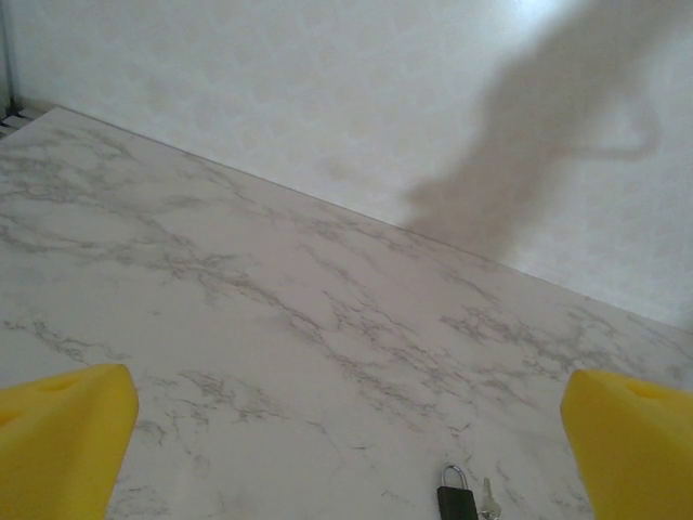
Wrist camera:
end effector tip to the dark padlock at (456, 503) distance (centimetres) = 32
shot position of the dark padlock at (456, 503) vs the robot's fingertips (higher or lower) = lower
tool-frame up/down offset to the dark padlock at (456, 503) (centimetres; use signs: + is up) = -28
